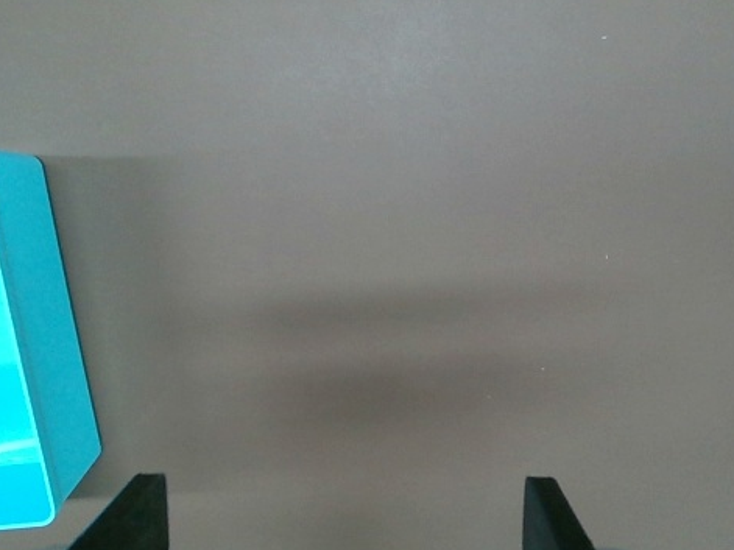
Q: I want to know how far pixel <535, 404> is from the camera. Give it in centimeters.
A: 58.5 cm
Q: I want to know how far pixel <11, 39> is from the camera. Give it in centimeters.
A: 54.2 cm
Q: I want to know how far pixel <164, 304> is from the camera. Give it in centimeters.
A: 58.5 cm
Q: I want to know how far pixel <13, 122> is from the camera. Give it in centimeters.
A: 55.7 cm
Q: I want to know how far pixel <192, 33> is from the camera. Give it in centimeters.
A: 53.2 cm
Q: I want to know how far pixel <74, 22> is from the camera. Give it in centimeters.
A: 53.6 cm
